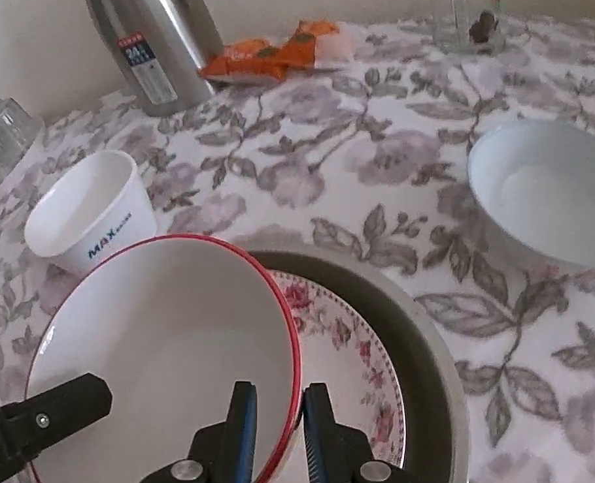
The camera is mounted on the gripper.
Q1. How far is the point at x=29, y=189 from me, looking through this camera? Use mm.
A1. 473

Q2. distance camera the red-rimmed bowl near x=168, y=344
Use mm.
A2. 171

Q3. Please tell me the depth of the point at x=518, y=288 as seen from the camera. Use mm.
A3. 212

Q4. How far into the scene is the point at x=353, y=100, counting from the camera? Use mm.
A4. 368

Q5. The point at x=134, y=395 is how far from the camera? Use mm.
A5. 158

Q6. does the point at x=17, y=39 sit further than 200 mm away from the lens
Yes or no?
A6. Yes

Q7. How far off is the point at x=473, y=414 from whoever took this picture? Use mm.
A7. 177

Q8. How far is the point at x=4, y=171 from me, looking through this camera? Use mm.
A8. 513

